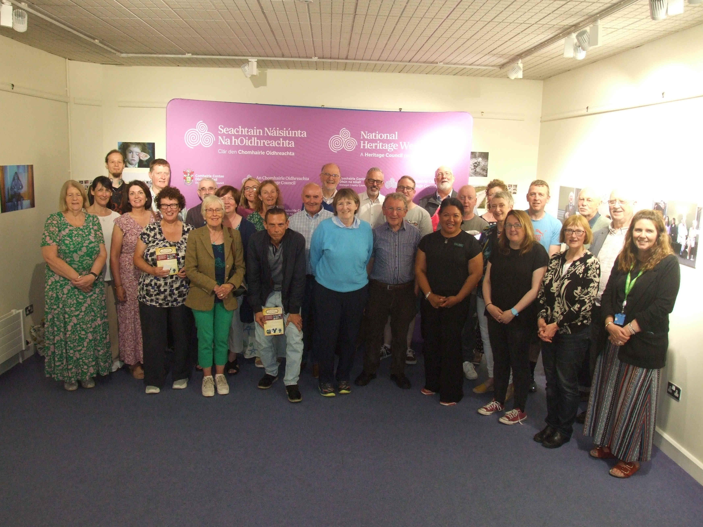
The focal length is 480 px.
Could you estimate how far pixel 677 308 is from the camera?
11.0 feet

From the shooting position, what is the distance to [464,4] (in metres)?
3.42

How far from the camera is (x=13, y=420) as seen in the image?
3.46m

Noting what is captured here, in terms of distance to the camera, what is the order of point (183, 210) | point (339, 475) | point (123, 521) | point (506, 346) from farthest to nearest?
point (183, 210)
point (506, 346)
point (339, 475)
point (123, 521)

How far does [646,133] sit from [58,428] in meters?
5.06

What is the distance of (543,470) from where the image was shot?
10.0ft

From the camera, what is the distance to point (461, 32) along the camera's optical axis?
162 inches

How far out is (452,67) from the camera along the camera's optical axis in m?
5.57

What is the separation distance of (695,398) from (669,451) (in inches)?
18.0

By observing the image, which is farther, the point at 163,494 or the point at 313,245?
the point at 313,245

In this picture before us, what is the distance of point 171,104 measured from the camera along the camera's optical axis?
518cm

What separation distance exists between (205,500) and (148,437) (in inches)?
33.5

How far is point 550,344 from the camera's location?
3.28 m

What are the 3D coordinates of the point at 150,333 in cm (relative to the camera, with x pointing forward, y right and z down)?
(387, -161, 57)

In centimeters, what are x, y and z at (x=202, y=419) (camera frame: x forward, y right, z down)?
(357, -110, 116)

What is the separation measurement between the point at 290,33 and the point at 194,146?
1.73 m

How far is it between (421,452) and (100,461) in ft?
6.73

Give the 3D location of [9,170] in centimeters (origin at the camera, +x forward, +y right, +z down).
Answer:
(435, -309, -84)

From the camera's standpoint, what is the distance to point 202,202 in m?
4.11

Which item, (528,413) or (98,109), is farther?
(98,109)

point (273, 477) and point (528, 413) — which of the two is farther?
point (528, 413)

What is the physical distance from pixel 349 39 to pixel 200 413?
3461 mm

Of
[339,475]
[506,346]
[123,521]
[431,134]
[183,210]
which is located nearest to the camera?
[123,521]
